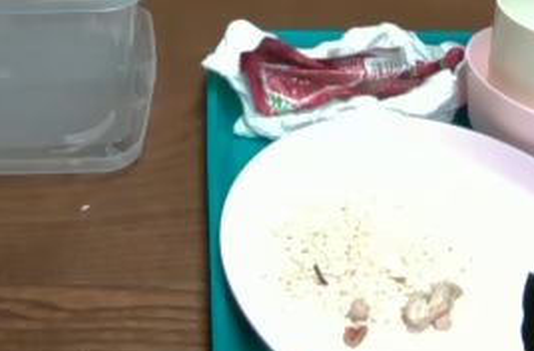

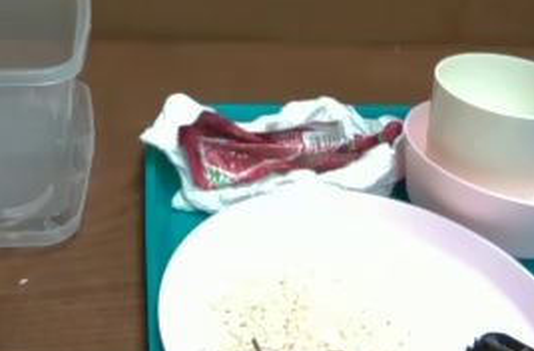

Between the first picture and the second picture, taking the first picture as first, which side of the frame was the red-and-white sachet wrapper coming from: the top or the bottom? the top
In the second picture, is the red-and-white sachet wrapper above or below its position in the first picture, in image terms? below
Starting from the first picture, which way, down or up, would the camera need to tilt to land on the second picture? up
